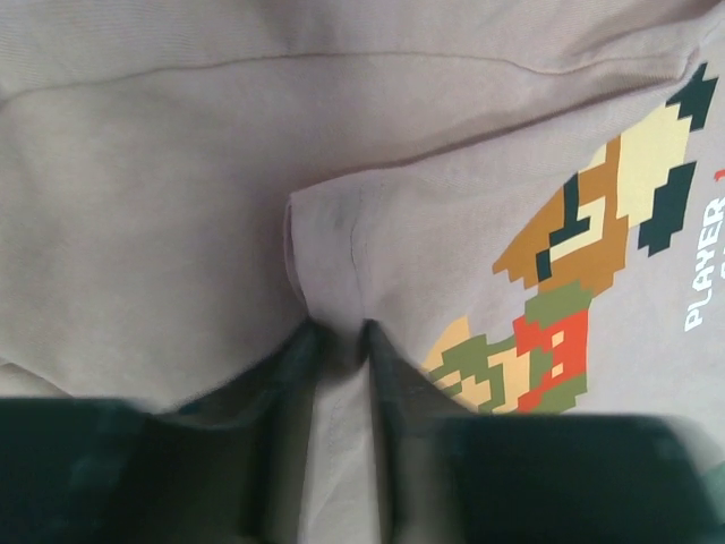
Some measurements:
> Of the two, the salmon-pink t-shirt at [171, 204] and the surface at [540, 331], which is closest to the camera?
the salmon-pink t-shirt at [171, 204]
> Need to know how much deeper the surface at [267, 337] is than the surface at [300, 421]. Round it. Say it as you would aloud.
four centimetres
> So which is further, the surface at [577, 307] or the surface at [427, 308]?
the surface at [577, 307]
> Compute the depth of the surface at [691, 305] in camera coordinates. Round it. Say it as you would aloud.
twenty-four centimetres
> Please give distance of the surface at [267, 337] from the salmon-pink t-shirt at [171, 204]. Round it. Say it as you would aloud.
five centimetres
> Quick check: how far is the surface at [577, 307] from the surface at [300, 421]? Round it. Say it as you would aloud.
fifteen centimetres
